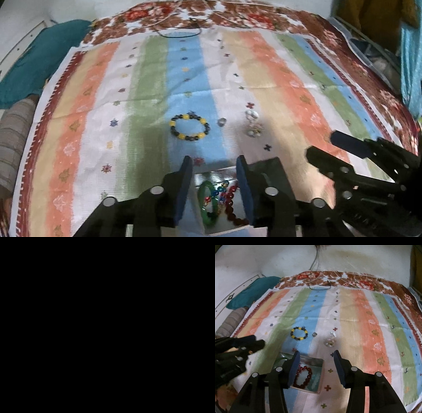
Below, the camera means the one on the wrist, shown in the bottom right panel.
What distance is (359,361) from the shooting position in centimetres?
24.7

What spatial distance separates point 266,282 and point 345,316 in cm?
90.8

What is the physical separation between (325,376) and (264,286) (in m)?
0.966

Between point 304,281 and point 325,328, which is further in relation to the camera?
point 304,281

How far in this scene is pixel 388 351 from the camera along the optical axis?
25.1cm

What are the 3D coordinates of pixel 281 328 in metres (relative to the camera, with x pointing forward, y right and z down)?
(0.385, -0.176, -0.005)

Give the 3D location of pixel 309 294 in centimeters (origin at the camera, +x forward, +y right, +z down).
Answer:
(58.1, -6.4, -24.7)

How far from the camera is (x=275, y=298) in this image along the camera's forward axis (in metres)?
0.625

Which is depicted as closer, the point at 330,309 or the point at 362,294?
the point at 330,309

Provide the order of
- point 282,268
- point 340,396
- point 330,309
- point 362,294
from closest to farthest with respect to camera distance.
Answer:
point 340,396, point 330,309, point 362,294, point 282,268

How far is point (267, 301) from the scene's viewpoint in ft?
2.013

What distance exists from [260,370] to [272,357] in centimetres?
7.6

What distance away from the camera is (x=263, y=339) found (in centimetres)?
34.5

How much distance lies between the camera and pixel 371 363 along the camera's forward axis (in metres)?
0.236

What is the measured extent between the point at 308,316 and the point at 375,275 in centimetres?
91.1

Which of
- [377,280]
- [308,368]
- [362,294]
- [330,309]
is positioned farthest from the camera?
[377,280]

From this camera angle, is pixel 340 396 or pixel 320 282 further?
pixel 320 282

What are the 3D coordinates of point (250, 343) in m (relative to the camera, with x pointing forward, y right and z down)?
(0.124, -0.126, 0.025)

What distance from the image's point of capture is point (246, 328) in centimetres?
41.6

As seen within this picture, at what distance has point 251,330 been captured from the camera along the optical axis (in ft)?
1.308

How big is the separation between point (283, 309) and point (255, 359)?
33.3cm

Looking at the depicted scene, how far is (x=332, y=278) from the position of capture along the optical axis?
0.738 metres
